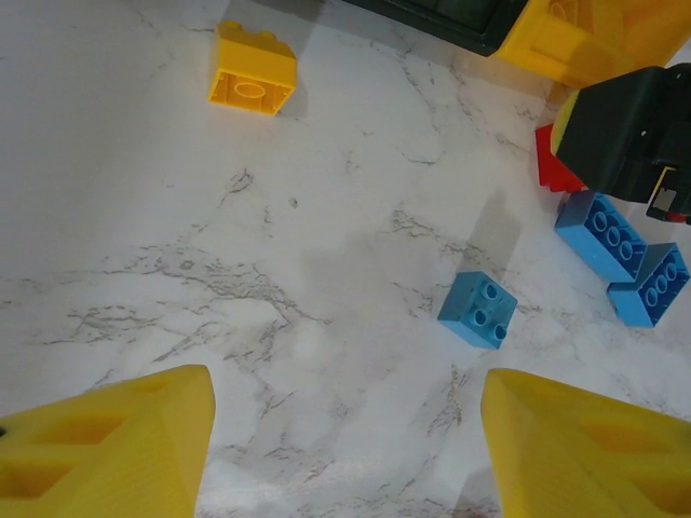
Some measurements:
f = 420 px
Q: Up or down in the image: which way must the yellow lego at (255, 72) move to reach the red lego at (557, 177)?
A: down
Q: right or left: where does the shorter blue lego at (478, 308) have to go to get to the longer blue lego at (641, 301)?
A: right
Q: If the robot picked up the longer blue lego at (641, 301) and set it down at the yellow lego at (255, 72), would the object move farther from the camera or closer to the camera?
A: closer
Q: Which direction, right or left, would a robot push the yellow lego at (255, 72) to get it to the shorter blue lego at (478, 308)?
A: right
